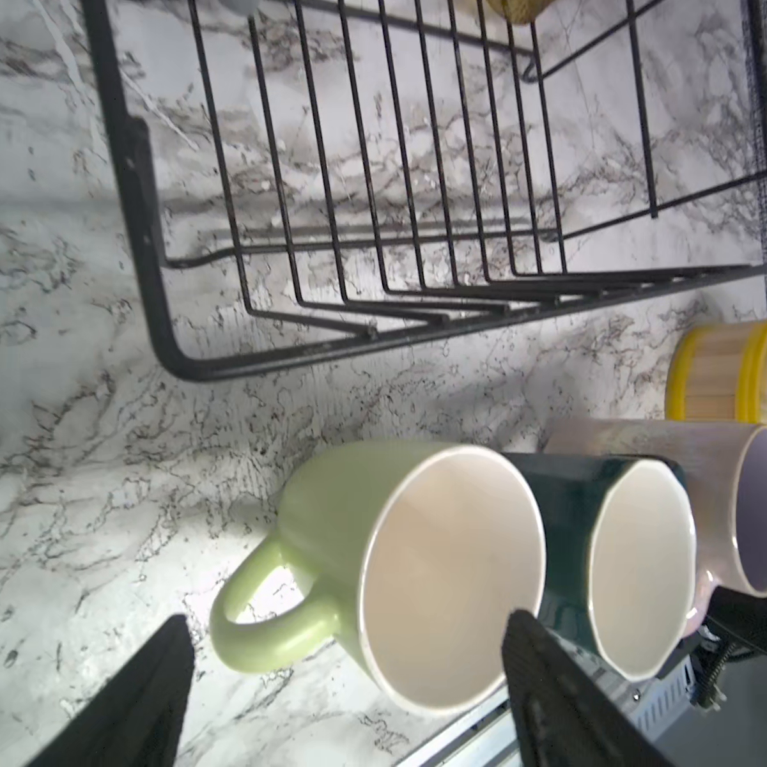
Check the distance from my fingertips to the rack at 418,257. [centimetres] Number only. 20.9
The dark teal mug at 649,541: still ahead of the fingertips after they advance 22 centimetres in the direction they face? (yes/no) No.
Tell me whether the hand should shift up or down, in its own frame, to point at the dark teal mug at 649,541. down
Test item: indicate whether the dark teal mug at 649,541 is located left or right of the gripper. right
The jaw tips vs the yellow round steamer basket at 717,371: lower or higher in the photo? Lower.
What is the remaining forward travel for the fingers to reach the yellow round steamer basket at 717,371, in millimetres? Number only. 277
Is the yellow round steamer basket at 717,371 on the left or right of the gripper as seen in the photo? right
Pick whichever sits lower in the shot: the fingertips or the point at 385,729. The point at 385,729.
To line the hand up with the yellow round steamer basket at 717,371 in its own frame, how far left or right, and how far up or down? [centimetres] 32.7 to the right; 6.6 down
